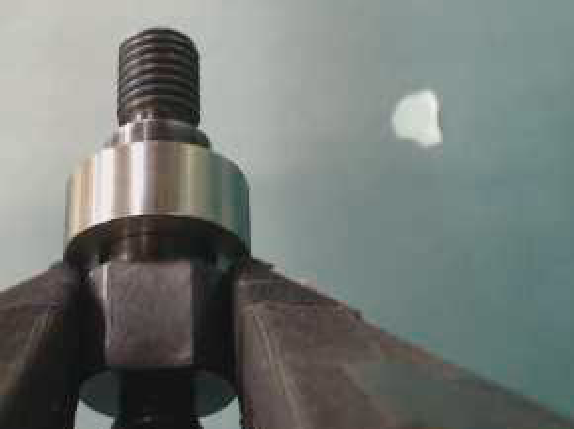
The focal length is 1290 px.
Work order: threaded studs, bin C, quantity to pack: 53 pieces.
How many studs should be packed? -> The work order calls for 53 pieces.
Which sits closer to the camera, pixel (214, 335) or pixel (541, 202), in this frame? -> pixel (214, 335)
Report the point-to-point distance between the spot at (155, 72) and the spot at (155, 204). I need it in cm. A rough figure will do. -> 2
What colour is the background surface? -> Pale grey-green
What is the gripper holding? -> It is holding a metal part with a threaded end between its dark jaws.
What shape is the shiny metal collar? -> A short, round ring
